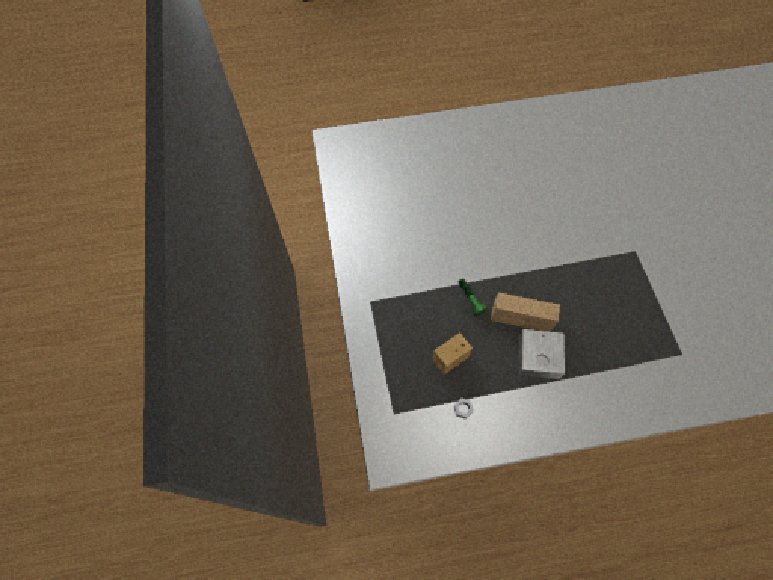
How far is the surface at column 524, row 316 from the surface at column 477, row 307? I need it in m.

0.09

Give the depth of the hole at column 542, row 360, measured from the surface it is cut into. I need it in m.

0.01

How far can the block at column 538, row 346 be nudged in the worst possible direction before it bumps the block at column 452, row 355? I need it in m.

0.10

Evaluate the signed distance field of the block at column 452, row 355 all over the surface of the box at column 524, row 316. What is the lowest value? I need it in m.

0.08

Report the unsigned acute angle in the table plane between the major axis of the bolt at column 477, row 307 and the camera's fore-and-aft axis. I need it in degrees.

26

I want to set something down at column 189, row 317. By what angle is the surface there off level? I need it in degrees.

90

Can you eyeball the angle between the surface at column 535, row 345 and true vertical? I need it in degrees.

90

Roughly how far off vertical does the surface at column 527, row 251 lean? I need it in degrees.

90

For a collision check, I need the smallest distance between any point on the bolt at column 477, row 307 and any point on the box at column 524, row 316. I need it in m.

0.01

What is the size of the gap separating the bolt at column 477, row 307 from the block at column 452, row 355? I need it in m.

0.06

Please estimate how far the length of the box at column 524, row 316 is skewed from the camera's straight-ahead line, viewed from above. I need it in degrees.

76

